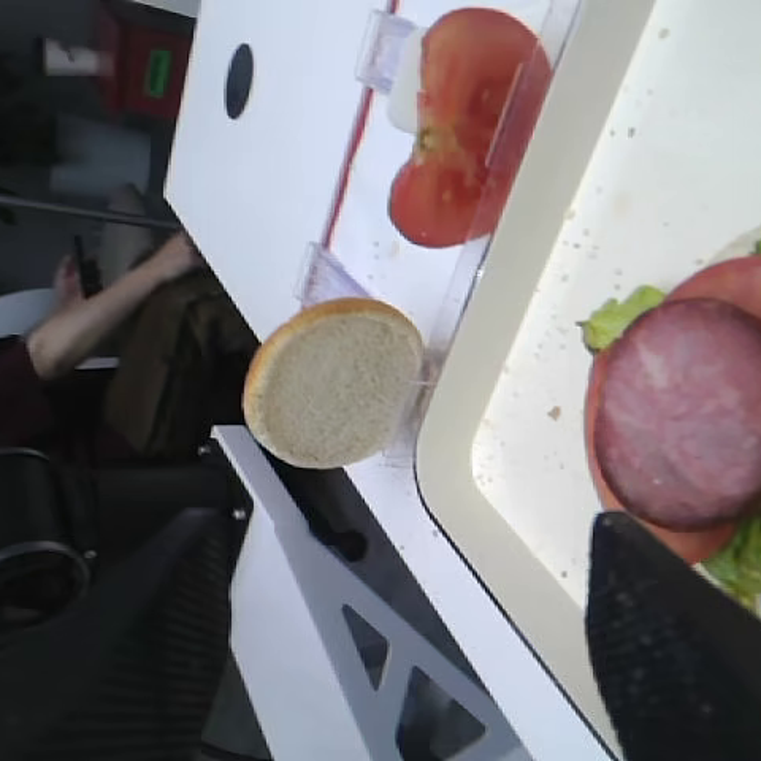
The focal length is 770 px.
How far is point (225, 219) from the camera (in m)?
0.621
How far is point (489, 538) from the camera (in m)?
0.313
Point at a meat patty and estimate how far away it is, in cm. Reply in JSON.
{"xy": [698, 411], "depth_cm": 19.7}
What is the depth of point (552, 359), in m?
0.304
